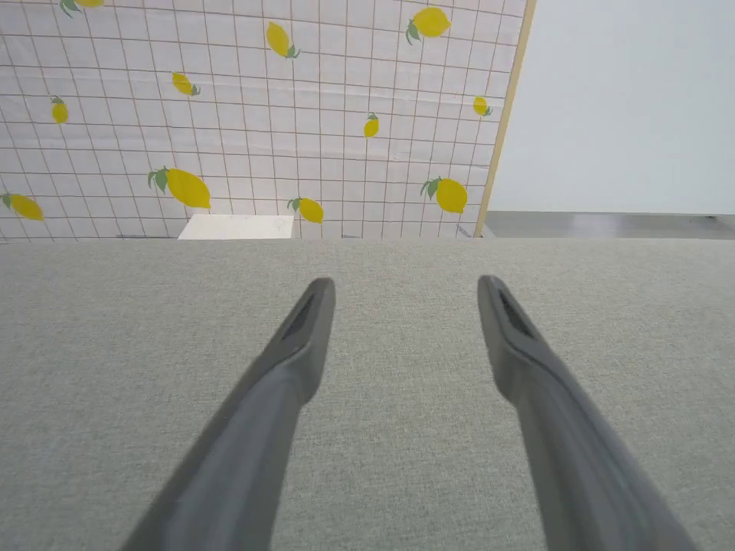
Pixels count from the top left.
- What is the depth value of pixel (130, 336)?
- 26.4 cm
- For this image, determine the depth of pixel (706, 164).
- 113.2 cm
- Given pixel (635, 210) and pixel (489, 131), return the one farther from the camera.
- Pixel (635, 210)
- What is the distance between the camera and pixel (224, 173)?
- 82.4 cm
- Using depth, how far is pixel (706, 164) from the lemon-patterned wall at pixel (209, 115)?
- 148.5 cm
